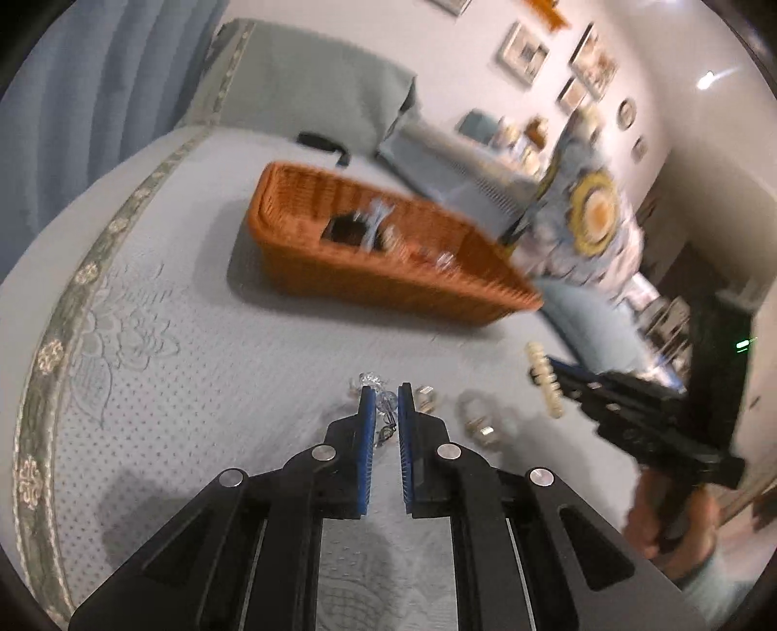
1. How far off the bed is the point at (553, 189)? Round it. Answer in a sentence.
It's 8 in up.
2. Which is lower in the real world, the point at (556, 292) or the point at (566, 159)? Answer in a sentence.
It's the point at (556, 292).
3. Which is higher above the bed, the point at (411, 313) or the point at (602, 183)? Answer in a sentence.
The point at (602, 183) is higher.
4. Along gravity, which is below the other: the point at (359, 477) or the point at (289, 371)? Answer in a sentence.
It's the point at (289, 371).
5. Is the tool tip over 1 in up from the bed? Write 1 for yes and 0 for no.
1.
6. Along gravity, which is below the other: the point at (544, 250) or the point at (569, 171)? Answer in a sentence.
The point at (544, 250) is lower.
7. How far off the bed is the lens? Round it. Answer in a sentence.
The camera is at 6 in.
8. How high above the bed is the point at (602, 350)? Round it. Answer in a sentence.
It's 1 in up.
